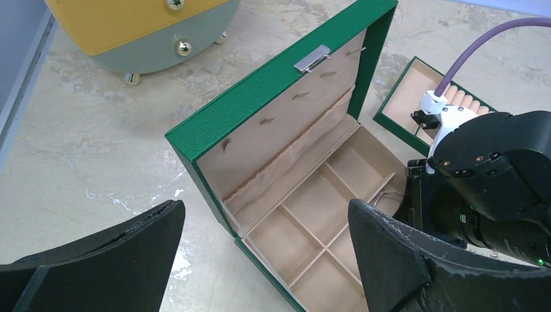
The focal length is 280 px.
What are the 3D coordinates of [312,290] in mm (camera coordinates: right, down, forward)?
(42, 169, 356)

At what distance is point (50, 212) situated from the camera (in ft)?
1.111

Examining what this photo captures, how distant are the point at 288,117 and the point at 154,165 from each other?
214 mm

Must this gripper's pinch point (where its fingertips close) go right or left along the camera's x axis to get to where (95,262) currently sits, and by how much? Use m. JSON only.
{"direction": "left", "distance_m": 0.043}

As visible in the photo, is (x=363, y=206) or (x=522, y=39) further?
(x=522, y=39)

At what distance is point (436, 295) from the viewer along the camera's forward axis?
6.7 cm

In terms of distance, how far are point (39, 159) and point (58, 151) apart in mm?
23

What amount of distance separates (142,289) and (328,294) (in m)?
0.307

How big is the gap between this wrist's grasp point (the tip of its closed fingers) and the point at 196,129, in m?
0.066

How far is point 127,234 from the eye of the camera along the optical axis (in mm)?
93

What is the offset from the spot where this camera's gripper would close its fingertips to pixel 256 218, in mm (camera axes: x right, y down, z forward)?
(-18, 43, 167)

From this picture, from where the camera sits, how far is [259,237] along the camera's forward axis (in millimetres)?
367

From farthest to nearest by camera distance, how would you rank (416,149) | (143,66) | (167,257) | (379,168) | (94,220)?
(416,149) → (379,168) → (143,66) → (94,220) → (167,257)

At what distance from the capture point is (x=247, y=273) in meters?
0.352

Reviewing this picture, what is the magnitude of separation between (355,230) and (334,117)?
240mm

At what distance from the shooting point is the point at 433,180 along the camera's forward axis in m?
0.281

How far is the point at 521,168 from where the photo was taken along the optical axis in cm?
16.4

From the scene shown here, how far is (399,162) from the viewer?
376 millimetres

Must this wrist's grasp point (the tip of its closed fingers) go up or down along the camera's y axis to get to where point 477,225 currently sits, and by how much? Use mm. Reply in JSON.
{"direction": "down", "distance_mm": 30}

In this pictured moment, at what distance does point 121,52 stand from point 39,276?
1.145ft

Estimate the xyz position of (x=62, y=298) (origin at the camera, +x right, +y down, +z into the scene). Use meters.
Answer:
(-0.051, 0.032, 0.064)

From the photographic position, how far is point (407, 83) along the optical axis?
506 mm

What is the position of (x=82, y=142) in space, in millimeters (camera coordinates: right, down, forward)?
(-268, -23, 374)

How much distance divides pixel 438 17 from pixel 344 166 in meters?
0.428

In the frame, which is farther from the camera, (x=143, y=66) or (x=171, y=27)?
(x=143, y=66)

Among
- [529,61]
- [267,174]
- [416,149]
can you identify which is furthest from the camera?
[529,61]

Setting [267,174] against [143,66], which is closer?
[267,174]
